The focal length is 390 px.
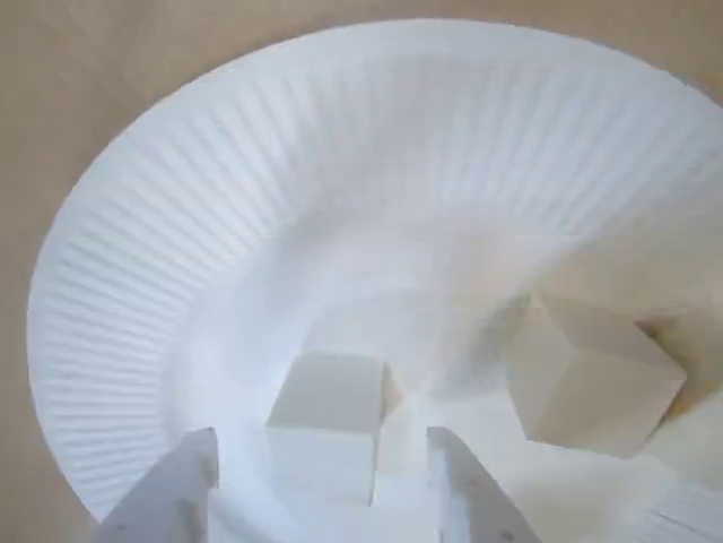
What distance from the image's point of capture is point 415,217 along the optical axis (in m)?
0.108

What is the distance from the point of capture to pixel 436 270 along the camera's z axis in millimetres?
114

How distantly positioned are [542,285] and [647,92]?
0.165ft

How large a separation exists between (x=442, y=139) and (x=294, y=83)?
0.038 m

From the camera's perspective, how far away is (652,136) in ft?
0.284

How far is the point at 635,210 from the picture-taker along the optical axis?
9.5cm

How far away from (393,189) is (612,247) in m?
0.059

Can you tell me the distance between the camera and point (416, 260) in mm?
113

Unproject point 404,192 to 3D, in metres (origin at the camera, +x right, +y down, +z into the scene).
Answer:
(0.020, -0.028, 0.104)

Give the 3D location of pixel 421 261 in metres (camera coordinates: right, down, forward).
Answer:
(0.027, -0.010, 0.113)

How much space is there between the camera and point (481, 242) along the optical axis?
0.109 meters

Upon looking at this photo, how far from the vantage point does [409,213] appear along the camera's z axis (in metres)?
0.107

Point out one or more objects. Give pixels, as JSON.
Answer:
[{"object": "white plate", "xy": [147, 226]}]

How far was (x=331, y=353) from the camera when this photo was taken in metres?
0.127

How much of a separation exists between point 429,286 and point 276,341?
0.169ft
